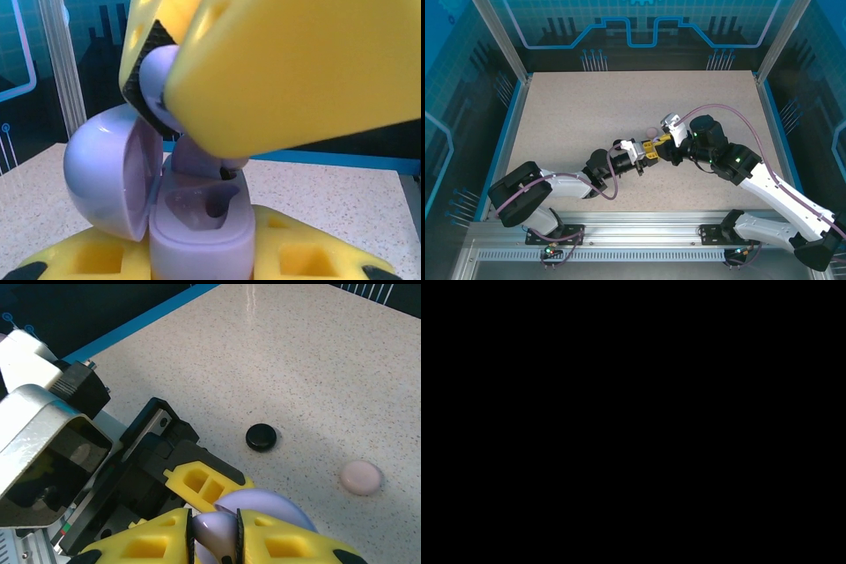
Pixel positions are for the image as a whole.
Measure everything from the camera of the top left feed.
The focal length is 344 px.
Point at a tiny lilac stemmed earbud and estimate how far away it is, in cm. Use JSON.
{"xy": [156, 78], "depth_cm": 5.6}
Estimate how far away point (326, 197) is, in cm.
49.9
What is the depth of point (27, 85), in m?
0.724
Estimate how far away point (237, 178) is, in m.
0.078
